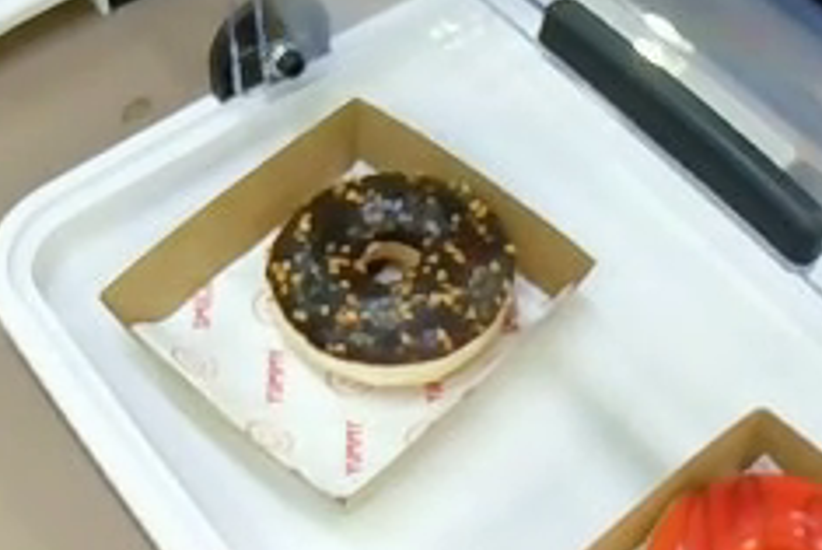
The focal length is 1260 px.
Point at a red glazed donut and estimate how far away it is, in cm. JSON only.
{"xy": [795, 537], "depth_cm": 40.8}
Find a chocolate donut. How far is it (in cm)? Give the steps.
Position in the image: (393, 267)
Opposite edges: (271, 278), (512, 278)
Apparent span = 512 - 271 = 241 px
Physical span ≈ 9.1 cm
Distance from the camera = focal length × physical span / apparent span = 1260 × 9.1 / 241 = 47.6 cm
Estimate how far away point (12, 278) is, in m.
0.469
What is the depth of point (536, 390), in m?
0.480
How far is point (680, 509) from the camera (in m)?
0.419
